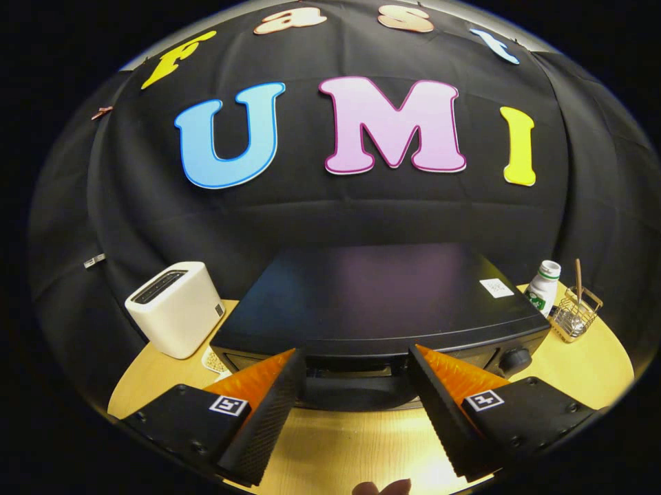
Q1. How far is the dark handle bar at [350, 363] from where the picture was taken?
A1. 148 millimetres.

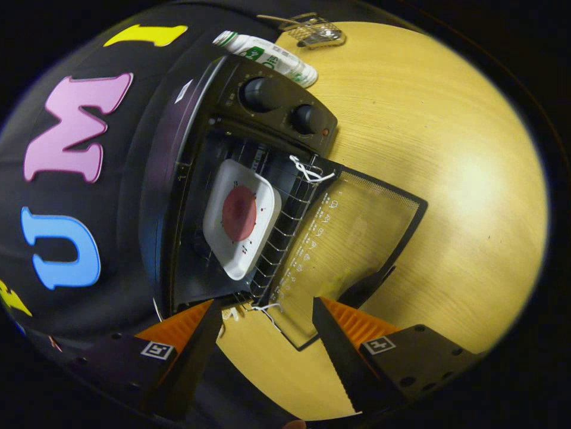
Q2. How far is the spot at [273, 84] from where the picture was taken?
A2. 127 millimetres.

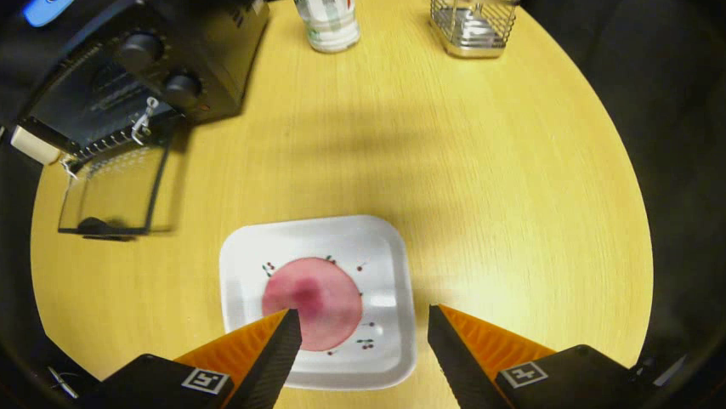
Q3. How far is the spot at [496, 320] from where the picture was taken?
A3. 195 millimetres.

